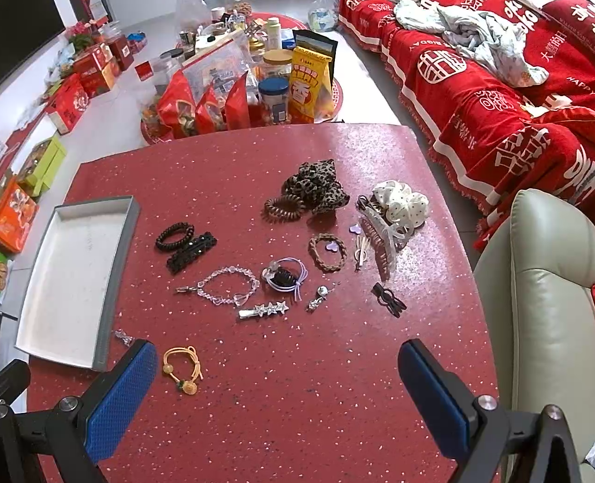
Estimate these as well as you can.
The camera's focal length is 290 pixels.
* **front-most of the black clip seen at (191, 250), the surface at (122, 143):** the black clip seen at (191, 250)
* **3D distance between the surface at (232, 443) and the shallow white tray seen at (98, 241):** 39.1cm
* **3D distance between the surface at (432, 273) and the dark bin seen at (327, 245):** no dark bin in view
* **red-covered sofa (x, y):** (475, 116)
